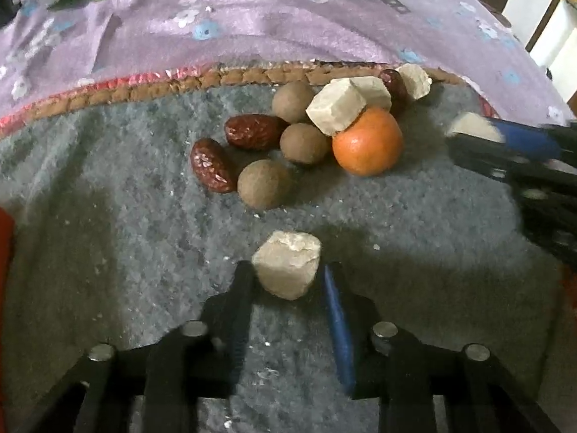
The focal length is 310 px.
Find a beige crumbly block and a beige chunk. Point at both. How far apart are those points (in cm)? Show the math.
Beige crumbly block: pixel (337, 106), depth ~ 13.2 cm
Beige chunk: pixel (286, 261), depth ~ 11.8 cm
Gap in the image plane ~ 6.8 cm
Depth gap = 13.2 - 11.8 = 1.4 cm
Total distance = sqrt(gap in the image plane**2 + depth gap**2) = sqrt(6.8**2 + 1.4**2) = 6.9 cm
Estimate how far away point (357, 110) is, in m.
0.134
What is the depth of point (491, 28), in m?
0.276
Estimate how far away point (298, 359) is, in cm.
11.2
